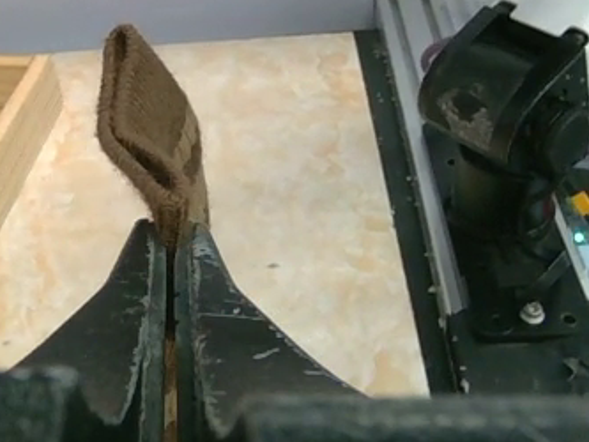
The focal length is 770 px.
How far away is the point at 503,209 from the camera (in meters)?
0.495

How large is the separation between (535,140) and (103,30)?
501 millimetres

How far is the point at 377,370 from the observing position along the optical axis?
0.471 m

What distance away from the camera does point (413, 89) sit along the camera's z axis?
65.6 cm

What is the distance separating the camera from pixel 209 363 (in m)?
0.083

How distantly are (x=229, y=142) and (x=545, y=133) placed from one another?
10.23 inches

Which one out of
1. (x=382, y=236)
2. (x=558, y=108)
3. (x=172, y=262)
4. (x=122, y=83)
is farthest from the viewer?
(x=382, y=236)

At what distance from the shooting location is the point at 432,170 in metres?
0.577

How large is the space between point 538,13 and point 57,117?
1.301ft

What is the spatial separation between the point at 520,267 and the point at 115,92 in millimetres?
396

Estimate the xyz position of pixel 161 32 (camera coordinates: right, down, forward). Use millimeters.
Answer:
(-141, -199, 785)

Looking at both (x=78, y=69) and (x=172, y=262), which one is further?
(x=78, y=69)

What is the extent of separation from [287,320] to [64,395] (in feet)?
1.527

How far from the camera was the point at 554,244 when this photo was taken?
517 millimetres

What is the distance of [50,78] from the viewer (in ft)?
2.056

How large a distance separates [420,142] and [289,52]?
168 millimetres

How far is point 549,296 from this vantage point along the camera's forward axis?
492mm

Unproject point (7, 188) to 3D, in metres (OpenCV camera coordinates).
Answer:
(-0.219, -0.024, 0.560)

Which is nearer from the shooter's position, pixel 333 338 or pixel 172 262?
pixel 172 262

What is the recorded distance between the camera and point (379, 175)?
58.5 centimetres

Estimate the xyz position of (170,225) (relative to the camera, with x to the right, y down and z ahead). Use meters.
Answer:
(-0.022, 0.001, 0.136)

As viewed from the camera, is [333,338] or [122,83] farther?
[333,338]

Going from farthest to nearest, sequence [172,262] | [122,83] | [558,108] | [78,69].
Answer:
1. [78,69]
2. [558,108]
3. [122,83]
4. [172,262]
